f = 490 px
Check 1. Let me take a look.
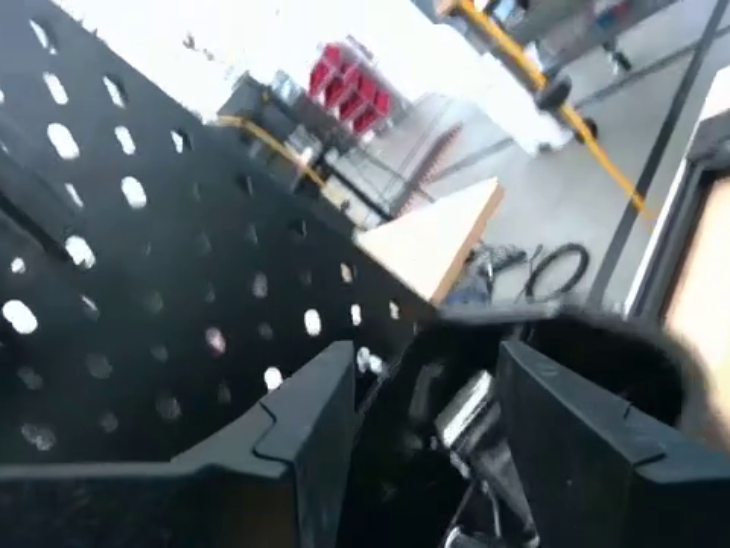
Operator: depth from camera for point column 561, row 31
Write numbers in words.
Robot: Two thousand two hundred sixty millimetres
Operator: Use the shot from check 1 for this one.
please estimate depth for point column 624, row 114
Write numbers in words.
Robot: Two thousand three hundred seventy-one millimetres
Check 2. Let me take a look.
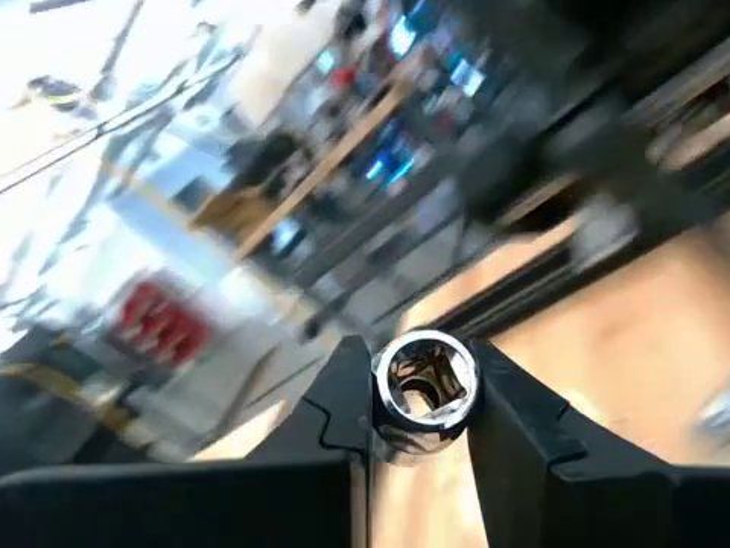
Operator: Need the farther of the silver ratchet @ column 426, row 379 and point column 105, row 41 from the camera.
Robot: Point column 105, row 41
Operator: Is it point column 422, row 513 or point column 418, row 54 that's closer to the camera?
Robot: Point column 422, row 513
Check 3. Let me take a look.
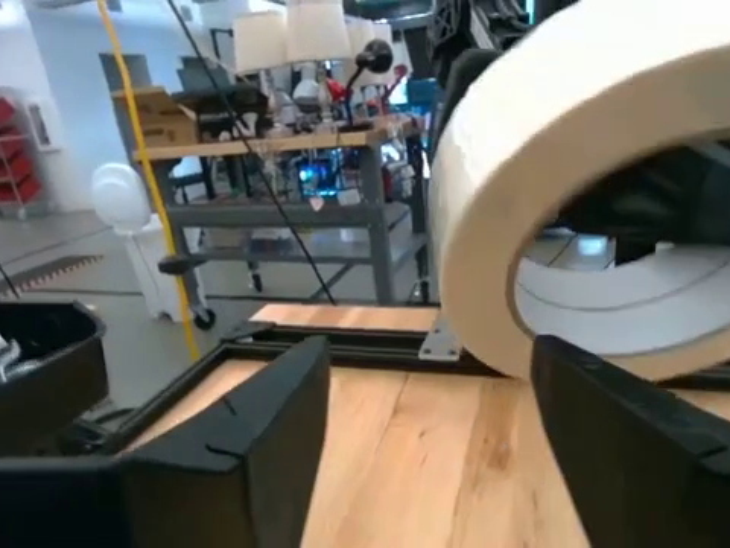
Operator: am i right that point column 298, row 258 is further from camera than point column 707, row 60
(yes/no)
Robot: Yes
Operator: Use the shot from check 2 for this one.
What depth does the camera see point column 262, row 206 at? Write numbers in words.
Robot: Two thousand four hundred twenty millimetres
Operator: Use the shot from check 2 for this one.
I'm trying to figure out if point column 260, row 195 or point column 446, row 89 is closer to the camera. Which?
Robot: Point column 446, row 89
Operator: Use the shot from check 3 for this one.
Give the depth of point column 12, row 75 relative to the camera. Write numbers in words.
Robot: Four thousand six hundred twelve millimetres
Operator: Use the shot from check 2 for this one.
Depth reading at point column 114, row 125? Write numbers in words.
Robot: Three thousand seven hundred seventy-two millimetres
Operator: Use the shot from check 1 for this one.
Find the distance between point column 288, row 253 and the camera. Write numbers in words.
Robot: One hundred ninety millimetres
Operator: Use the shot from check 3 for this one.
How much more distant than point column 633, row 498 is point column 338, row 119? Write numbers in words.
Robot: One thousand nine hundred sixty-eight millimetres
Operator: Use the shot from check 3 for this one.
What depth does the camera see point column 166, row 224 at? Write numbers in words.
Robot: One thousand twenty-five millimetres
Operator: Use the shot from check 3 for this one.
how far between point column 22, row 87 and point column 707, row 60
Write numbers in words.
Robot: Five thousand eight hundred fourteen millimetres
